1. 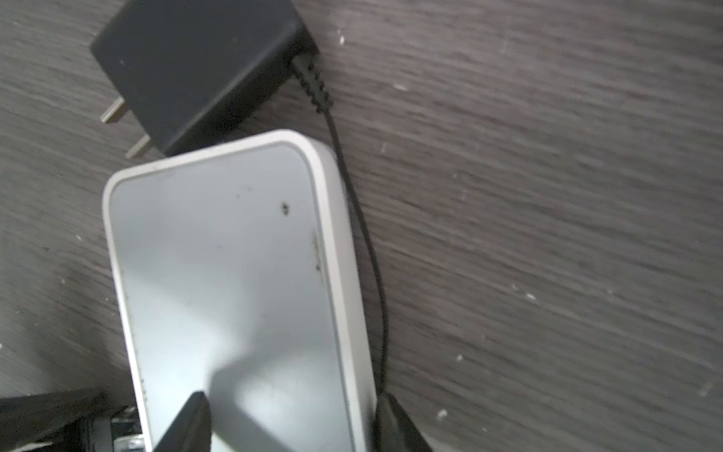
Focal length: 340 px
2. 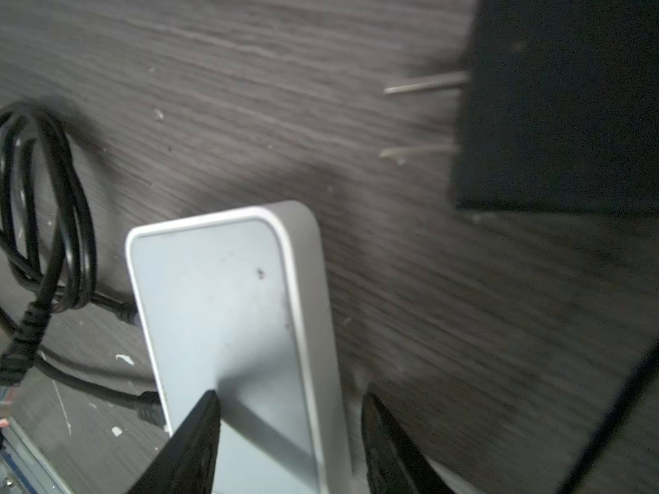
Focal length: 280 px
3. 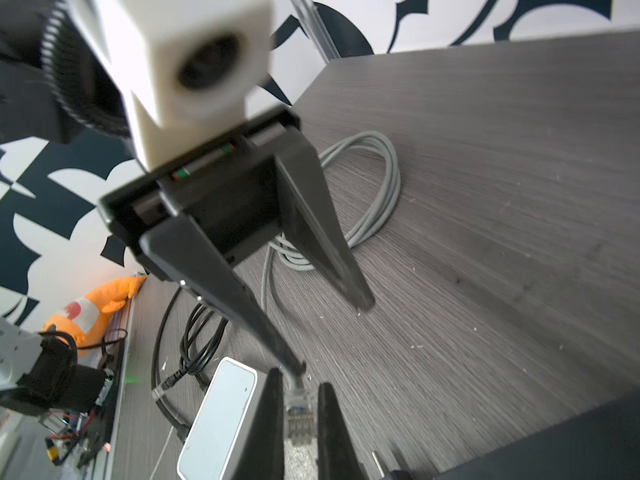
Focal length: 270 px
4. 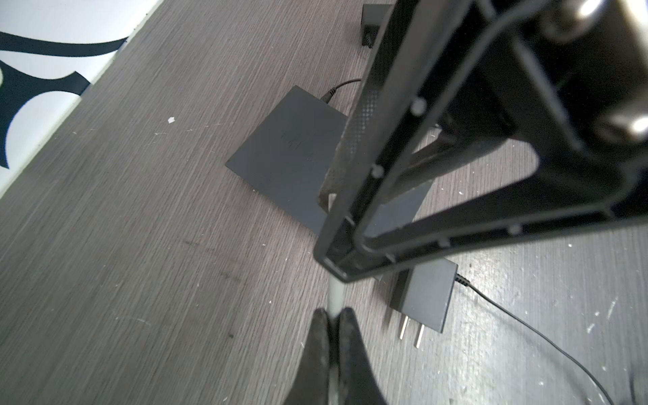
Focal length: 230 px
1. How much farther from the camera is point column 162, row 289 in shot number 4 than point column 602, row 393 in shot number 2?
11.4cm
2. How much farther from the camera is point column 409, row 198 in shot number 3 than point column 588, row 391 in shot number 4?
11.9cm
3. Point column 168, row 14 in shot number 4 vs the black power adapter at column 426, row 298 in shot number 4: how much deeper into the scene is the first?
13.4cm
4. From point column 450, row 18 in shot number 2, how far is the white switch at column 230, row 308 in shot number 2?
9.0cm
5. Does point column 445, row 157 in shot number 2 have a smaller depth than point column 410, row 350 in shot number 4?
Yes
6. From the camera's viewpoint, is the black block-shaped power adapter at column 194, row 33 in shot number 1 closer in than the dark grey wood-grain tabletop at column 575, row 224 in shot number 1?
Yes
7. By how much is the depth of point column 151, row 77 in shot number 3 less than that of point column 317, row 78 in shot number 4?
20.2cm
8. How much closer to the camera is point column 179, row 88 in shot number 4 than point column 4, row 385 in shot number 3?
8.2cm
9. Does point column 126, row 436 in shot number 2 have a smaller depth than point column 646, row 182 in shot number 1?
No
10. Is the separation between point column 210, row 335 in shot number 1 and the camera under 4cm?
No
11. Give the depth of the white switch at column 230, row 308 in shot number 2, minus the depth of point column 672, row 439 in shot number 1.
-2.4cm
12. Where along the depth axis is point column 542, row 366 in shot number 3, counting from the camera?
16.3cm
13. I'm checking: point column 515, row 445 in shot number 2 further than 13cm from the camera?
No
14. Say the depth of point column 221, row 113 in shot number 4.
24.9cm
